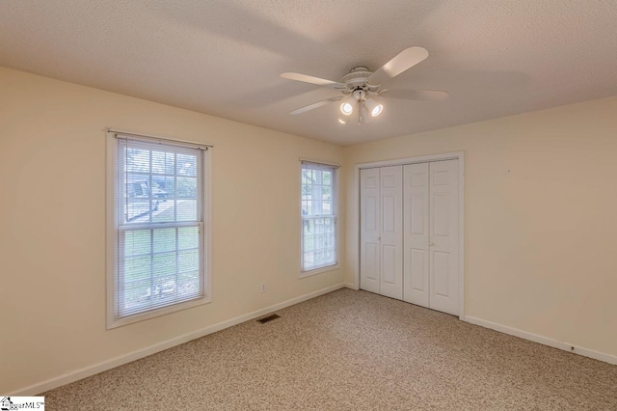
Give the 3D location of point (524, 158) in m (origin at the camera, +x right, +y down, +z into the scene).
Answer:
(2.33, -0.50, 2.95)

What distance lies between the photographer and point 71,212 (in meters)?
2.26

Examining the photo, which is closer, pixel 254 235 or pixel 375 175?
pixel 254 235

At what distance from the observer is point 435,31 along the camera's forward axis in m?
1.55

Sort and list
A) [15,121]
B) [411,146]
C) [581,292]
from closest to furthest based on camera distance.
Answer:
[15,121] < [581,292] < [411,146]

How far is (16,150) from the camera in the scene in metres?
2.04

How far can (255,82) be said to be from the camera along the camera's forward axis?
2.21m

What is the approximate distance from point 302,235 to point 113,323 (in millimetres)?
2385

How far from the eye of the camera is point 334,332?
3.08 meters

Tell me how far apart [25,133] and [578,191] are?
15.7 ft

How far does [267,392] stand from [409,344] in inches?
59.5

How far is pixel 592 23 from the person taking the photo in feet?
4.82

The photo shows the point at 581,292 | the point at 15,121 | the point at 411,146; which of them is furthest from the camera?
the point at 411,146

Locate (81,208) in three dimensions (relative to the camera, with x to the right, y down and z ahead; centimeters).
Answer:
(-190, 3, 230)

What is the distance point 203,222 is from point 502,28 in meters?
2.93

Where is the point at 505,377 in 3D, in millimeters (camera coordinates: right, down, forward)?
(1625, 1419, 2262)

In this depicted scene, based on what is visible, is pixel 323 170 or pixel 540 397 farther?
pixel 323 170

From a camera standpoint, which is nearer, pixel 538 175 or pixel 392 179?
pixel 538 175

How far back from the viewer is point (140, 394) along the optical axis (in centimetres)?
207

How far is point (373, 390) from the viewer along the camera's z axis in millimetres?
2121

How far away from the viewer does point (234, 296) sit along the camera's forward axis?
328 centimetres

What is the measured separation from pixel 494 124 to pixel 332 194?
2.37 m

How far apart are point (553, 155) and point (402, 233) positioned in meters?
1.93
